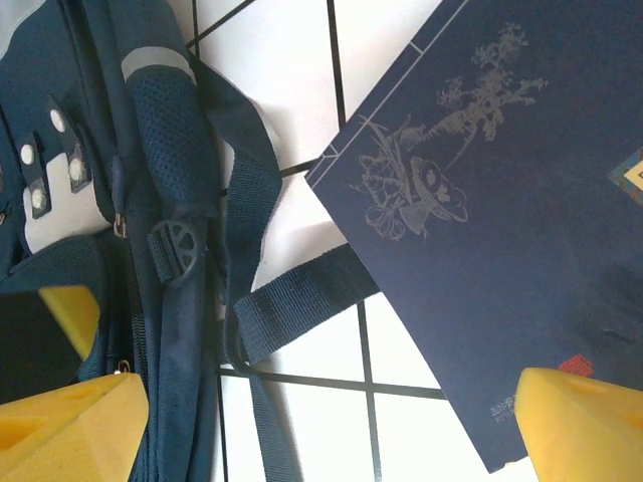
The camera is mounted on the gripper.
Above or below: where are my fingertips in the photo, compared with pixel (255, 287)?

The fingertips appear below pixel (255, 287) in the photo.

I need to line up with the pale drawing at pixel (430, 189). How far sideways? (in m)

About 0.036 m to the right, I think.

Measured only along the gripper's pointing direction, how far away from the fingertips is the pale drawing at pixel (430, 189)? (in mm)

Roughly 66 mm.

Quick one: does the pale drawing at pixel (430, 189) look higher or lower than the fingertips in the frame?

The pale drawing at pixel (430, 189) is higher in the frame.

